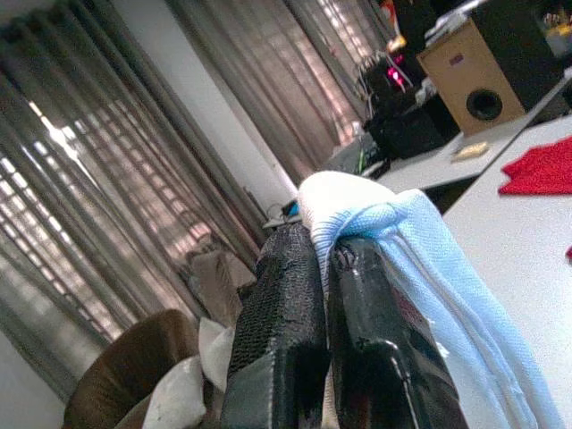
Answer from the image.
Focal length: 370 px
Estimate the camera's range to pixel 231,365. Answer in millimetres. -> Roughly 63 millimetres.
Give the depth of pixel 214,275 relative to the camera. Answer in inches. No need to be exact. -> 52 inches from the camera.
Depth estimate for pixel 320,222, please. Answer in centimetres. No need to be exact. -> Approximately 8 centimetres.
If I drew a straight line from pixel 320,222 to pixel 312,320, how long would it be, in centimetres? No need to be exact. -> Just about 3 centimetres.
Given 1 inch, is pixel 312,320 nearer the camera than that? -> no
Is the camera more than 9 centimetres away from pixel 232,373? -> no
